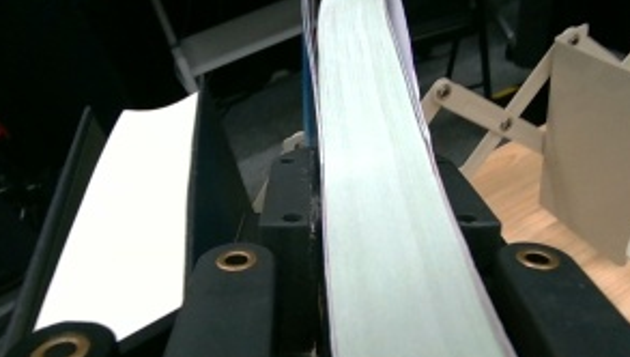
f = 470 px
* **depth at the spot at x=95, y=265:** 12.4 centimetres
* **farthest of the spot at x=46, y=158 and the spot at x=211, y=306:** The spot at x=46, y=158
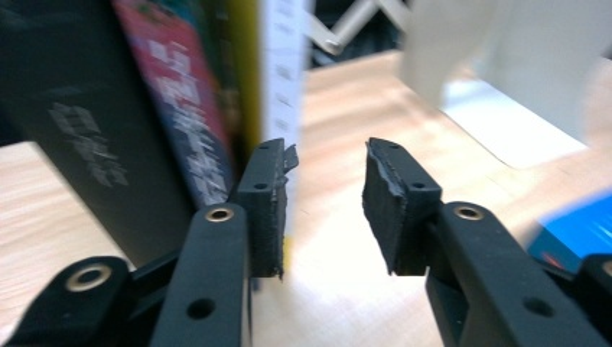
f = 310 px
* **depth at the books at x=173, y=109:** 9.9 centimetres
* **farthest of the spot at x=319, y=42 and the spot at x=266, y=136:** The spot at x=319, y=42
